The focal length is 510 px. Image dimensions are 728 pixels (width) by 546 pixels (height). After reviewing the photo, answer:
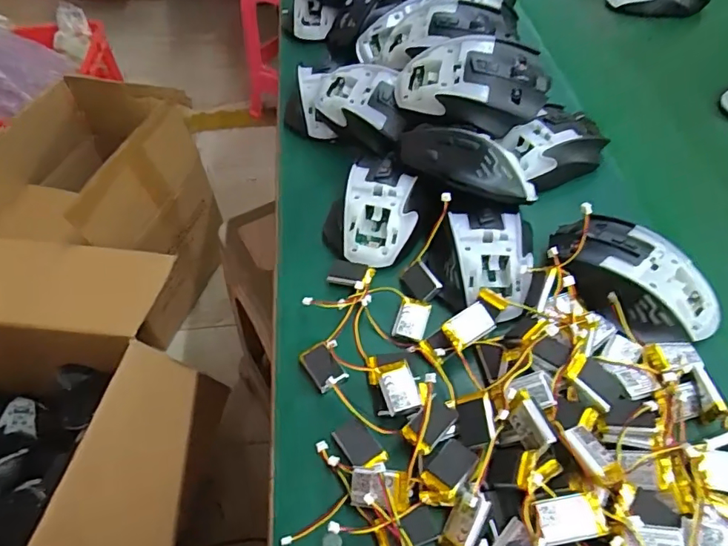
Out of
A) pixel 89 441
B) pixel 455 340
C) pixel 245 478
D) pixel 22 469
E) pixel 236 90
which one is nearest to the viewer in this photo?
pixel 455 340

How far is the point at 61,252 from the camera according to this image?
924 millimetres

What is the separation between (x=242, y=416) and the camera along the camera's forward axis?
1102mm

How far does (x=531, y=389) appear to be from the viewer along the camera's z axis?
292 millimetres

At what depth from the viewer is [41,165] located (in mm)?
1154

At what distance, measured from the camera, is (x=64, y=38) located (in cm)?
155.1

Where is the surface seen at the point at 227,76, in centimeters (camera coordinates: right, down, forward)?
(-55.9, -80.9, 210.0)

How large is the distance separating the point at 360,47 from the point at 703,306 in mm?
402

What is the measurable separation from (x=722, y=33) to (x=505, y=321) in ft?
1.694

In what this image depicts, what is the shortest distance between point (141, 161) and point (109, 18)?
5.722 feet

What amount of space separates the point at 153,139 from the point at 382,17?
80.9cm

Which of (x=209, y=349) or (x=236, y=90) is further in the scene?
(x=236, y=90)

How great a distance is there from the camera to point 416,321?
1.155ft

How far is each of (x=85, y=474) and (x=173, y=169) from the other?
2.392 feet

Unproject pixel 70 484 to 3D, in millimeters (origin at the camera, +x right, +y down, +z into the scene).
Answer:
(-390, 279, 677)

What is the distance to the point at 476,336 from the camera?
329 mm

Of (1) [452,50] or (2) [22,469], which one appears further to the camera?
(2) [22,469]

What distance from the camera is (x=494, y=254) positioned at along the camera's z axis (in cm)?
35.6

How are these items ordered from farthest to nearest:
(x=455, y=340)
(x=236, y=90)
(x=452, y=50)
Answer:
(x=236, y=90) → (x=452, y=50) → (x=455, y=340)

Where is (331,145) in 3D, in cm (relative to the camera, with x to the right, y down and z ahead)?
(-3.1, -12.2, 48.8)

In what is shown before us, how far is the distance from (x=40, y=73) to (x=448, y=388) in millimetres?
1559

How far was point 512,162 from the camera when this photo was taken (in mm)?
378

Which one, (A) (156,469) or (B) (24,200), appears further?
(B) (24,200)
